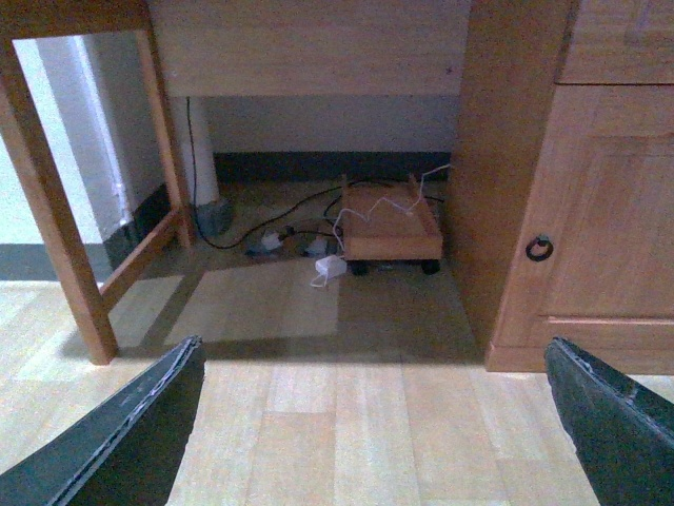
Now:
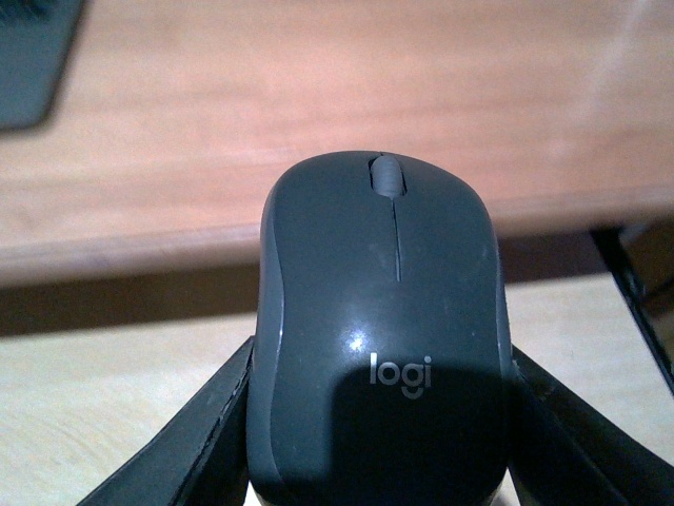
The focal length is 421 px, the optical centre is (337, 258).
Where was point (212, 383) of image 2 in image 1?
on the gripper
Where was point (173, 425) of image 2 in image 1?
on the gripper
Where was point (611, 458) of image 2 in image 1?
on the gripper
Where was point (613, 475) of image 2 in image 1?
on the gripper
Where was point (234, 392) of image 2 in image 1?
on the gripper
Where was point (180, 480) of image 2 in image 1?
on the gripper
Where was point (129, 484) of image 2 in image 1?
on the gripper
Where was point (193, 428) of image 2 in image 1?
on the gripper
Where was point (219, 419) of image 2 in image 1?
on the gripper
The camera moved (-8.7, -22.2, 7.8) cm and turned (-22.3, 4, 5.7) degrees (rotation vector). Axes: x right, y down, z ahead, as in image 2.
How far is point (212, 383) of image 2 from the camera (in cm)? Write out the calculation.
Match in image 1: it moves with the camera, so can't triangulate
Depth by eye ~ 8.1 cm
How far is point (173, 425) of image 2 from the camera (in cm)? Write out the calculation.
Match in image 1: it moves with the camera, so can't triangulate
Depth by eye ~ 7.0 cm
